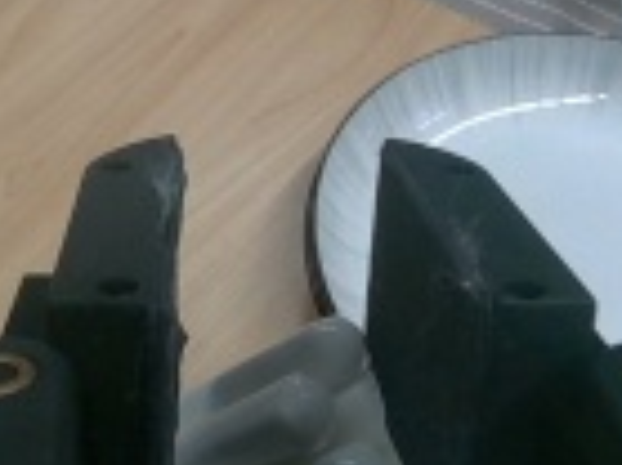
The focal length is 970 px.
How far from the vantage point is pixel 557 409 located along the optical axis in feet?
0.266

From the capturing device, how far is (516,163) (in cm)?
37.7

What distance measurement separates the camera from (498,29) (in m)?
0.432

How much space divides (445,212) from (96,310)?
3.6 cm

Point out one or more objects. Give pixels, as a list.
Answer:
- pale utensil handle (270,409)

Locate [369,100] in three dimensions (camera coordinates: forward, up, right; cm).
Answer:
(35.5, 4.8, 2.0)

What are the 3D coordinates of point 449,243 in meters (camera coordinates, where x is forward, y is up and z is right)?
(0.088, -0.001, 0.012)

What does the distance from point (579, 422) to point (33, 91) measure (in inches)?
14.34

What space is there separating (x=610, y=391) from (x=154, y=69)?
361 millimetres

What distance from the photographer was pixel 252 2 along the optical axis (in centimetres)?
43.9

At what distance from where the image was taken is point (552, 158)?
37.8cm

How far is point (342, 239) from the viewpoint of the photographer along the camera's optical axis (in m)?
0.333

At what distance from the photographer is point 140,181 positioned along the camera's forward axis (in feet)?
0.309

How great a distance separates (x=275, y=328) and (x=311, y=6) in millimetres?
165

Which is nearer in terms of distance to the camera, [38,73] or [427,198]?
[427,198]

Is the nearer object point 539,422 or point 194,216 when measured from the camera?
point 539,422

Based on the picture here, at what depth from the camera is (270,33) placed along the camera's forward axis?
1.407ft

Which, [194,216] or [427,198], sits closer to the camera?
[427,198]
